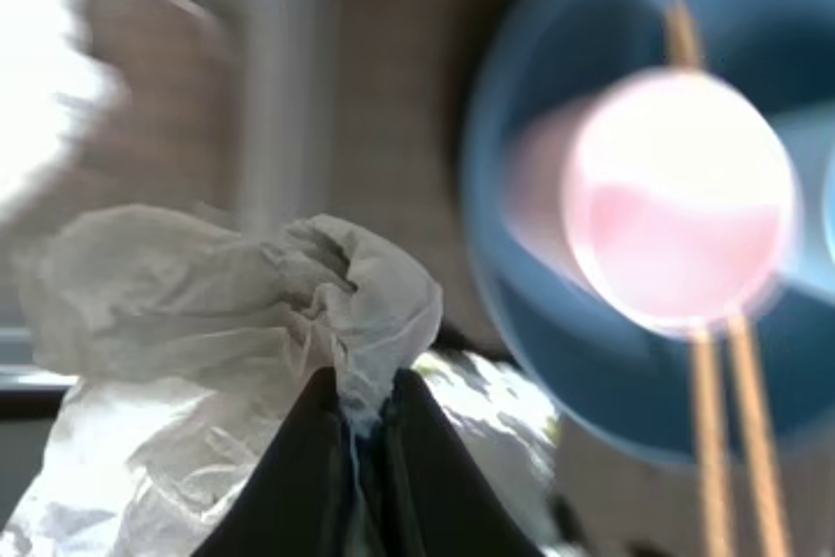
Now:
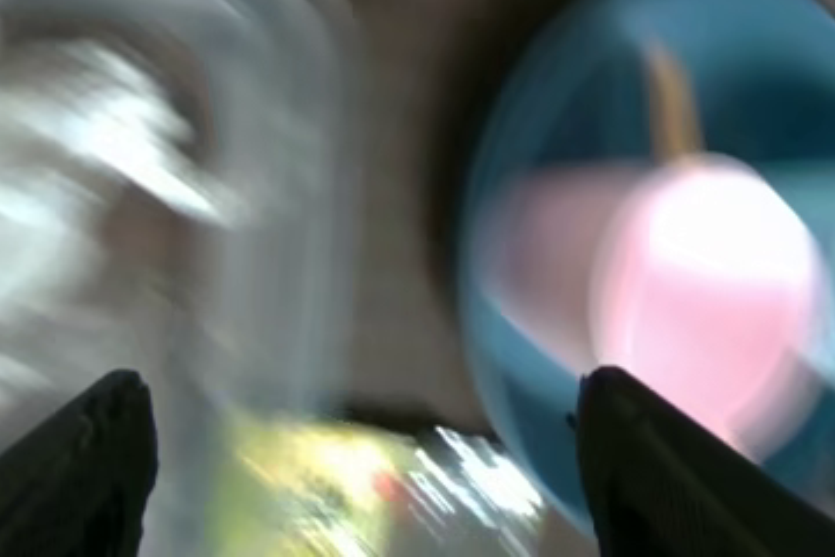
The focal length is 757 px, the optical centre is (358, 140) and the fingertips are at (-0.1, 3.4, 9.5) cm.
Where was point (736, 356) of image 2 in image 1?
[719, 269]
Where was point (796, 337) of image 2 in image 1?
[775, 249]
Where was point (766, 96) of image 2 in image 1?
[784, 43]
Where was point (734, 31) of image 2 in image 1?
out of view
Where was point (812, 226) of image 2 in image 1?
[802, 148]
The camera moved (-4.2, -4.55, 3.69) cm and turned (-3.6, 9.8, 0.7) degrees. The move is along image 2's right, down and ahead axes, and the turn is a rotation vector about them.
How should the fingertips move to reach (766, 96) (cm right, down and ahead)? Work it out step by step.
In image 1: (784, 43)
Lens distortion: small
Without the rotation = (784, 43) rotated by (3.6, -9.8, -0.7) degrees = (629, -1)
Shift in x = 629 − 766 = -137 px
Pixels from centre = 629 − 358 = 271 px
Depth = (focal length × move right − pixels from centre × move ahead) ÷ shift = (757 × (-4.2) − 271 × 3.69) ÷ (-137) = (-3179.4 − 999.99) ÷ (-137) = -4179.39 ÷ (-137) = 30.5 cm
Right of the camera ≈ 16.6 cm
Down from the camera ≈ -1.8 cm
Offset = (right, down, depth) − fingertips = (16.6, -1.8, 30.5) − (-0.1, 3.4, 9.5) = (16.7, -5.2, 21.0) cm
Between the fingers? no
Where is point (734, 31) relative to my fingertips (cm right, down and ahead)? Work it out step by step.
In image 1: out of view, so can't triangulate
Depth by eye ≈ 28.4 cm
Right of the camera = (x − centre x) × depth ÷ focal length = (734 − 358) × 28.4 ÷ 757 = 14.1 cm
Down from the camera = (y − centre y) × depth ÷ focal length = (31 − 140) × 28.4 ÷ 757 = -4.1 cm
Offset = (right, down, depth) − fingertips = (14.1, -4.1, 28.4) − (-0.1, 3.4, 9.5) = (14.2, -7.5, 18.9) cm
Between the fingers? no
